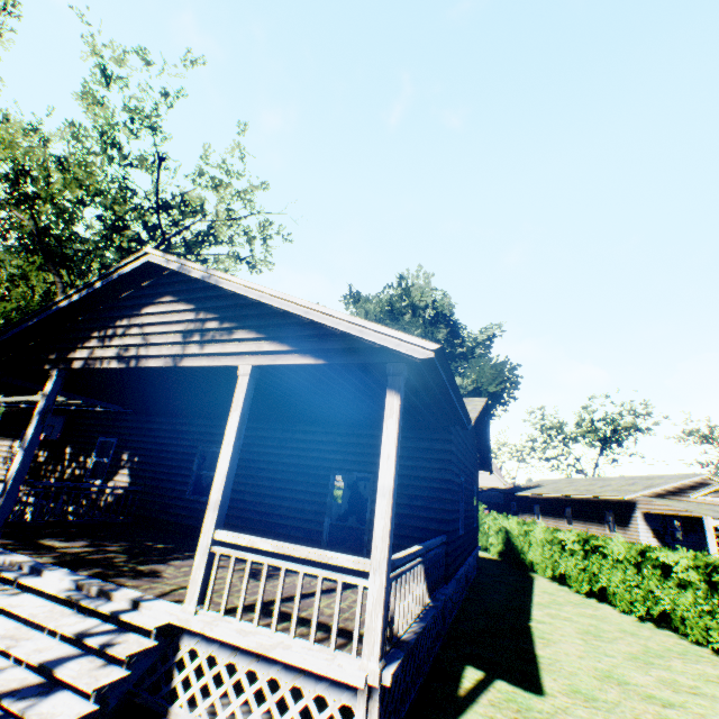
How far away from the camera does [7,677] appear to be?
4059 millimetres

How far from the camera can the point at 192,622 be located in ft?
14.7

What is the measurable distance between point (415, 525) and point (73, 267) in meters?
51.4

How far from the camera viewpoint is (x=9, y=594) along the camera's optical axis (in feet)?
17.4

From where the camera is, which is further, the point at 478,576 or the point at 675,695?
the point at 478,576

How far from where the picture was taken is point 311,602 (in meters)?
5.95

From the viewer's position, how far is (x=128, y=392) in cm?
934

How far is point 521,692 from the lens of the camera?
5980mm

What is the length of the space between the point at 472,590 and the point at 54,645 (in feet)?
39.9

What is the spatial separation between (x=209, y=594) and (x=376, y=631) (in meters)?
2.34

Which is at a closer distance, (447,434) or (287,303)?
(287,303)

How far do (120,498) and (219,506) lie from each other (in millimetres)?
9846

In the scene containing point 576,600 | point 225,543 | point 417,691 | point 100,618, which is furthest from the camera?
point 576,600

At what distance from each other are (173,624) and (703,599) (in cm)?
1319

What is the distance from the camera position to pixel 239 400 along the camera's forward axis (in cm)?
562

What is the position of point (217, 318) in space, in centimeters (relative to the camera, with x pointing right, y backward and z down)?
(-256, -646, -74)

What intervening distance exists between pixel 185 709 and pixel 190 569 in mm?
2975

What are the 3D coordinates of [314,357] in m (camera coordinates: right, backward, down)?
(-0.68, -5.40, -0.03)

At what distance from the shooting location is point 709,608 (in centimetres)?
932

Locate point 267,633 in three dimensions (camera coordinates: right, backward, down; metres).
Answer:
(-1.09, -4.27, 3.25)

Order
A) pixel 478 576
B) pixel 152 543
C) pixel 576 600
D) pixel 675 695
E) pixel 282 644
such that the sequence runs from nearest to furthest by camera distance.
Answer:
pixel 282 644, pixel 675 695, pixel 152 543, pixel 576 600, pixel 478 576

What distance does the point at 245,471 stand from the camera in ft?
35.8

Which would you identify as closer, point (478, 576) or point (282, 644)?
point (282, 644)
